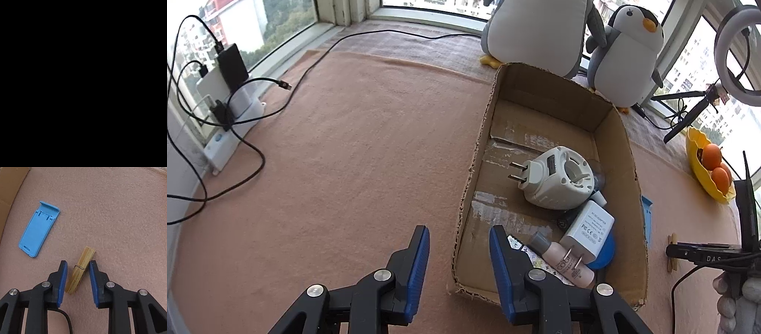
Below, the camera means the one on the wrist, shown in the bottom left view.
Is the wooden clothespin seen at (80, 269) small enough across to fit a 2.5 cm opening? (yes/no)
yes
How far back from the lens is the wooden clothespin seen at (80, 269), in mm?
approximately 116 mm
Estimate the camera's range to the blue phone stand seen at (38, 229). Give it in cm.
approximately 14.5 cm
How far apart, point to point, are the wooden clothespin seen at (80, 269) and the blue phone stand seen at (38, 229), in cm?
approximately 7.8 cm
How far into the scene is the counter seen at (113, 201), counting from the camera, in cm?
approximately 13.6 cm
